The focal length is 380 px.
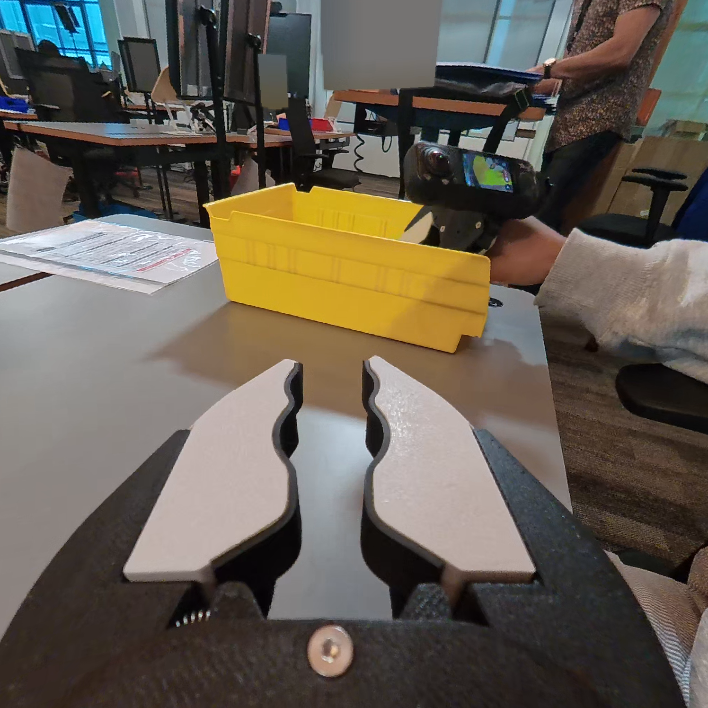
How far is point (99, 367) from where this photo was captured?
31.4 cm

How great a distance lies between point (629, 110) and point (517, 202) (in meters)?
2.08

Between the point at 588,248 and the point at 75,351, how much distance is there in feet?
1.51

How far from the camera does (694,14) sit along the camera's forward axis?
4.67 m

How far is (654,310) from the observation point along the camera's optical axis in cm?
32.0

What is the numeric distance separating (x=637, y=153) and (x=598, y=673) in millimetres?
4349

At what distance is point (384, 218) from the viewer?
1.791ft

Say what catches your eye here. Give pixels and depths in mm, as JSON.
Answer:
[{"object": "plastic-sleeved paper sheet", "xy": [99, 251], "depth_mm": 556}, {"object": "person", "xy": [606, 60], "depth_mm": 1686}, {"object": "yellow plastic bin", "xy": [350, 281], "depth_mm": 385}, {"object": "grey table", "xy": [55, 404], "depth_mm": 269}, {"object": "grey sleeve", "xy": [669, 301], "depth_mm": 314}]

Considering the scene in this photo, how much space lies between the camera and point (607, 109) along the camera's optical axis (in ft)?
6.07

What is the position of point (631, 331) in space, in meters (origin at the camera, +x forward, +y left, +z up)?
(0.332, -0.229, 0.015)

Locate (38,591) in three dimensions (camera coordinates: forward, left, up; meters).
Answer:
(0.054, 0.050, -0.038)

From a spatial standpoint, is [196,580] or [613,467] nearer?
[196,580]

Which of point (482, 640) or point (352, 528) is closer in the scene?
point (482, 640)

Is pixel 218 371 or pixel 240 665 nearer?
pixel 240 665

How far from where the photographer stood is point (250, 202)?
1.528 ft

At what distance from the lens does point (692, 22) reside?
184.60 inches

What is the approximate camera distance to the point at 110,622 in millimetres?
51

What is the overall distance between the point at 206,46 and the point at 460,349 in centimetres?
109.0
